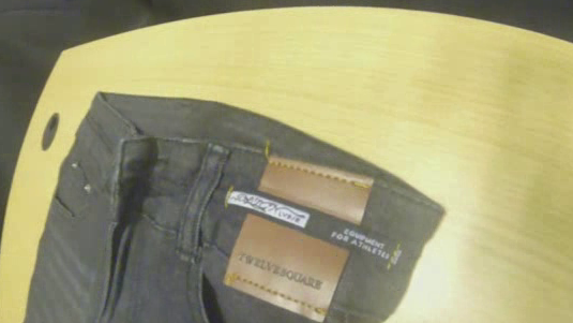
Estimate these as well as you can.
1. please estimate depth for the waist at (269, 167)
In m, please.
The camera is 0.160 metres from the waist at (269, 167).
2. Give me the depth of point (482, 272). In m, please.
Around 0.113 metres.
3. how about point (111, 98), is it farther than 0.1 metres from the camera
Yes
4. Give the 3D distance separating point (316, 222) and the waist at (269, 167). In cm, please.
Around 3.9 centimetres, point to point.
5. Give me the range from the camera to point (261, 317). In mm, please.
Maybe 134 millimetres.
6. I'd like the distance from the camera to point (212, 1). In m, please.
Roughly 0.586 metres.
